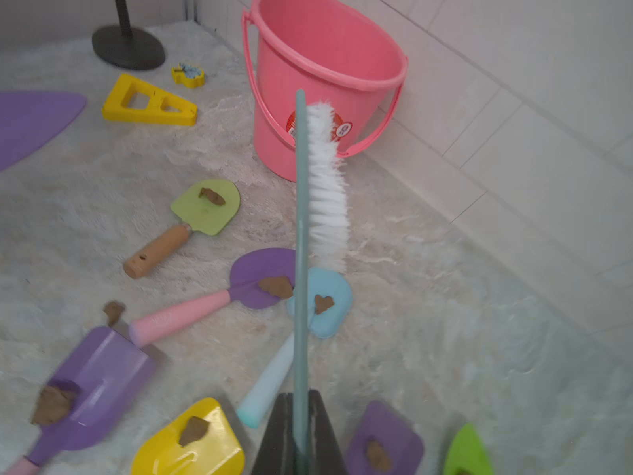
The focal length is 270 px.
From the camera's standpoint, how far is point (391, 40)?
417mm

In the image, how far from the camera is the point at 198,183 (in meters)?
0.383

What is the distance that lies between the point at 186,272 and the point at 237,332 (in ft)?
0.310

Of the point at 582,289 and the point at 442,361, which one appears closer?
the point at 442,361

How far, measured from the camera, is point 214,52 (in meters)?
0.592

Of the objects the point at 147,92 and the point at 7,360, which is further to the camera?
the point at 147,92

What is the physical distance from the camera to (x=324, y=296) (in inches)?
13.96

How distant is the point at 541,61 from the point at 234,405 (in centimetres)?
55.1

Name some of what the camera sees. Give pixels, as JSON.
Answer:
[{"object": "brush", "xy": [325, 186]}]

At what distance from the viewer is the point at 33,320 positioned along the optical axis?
0.786 ft

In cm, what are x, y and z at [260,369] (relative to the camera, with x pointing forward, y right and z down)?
(28.7, -6.3, 13.8)

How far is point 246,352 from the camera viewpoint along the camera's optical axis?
0.956 feet

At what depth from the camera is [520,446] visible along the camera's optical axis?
349mm

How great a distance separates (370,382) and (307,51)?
1.524 feet

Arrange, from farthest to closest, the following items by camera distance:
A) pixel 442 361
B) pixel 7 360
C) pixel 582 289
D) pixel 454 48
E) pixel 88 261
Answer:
pixel 582 289 > pixel 454 48 > pixel 442 361 > pixel 88 261 > pixel 7 360

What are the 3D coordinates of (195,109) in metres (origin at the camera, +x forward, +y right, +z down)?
(0.450, -0.208, -0.203)

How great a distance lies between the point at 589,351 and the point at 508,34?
1.638 ft

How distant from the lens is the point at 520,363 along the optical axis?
16.66 inches
